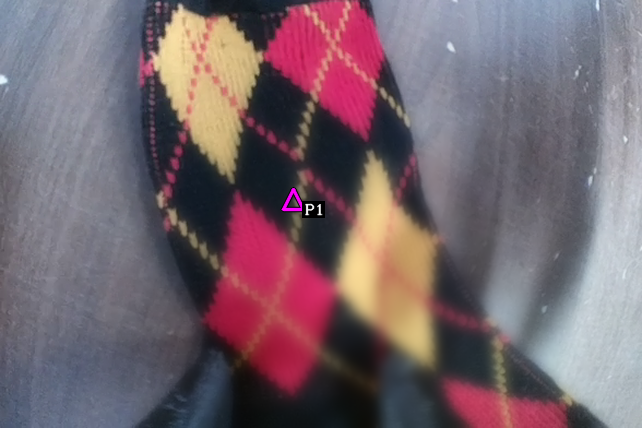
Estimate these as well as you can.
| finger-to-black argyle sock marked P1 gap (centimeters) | 4.7 |
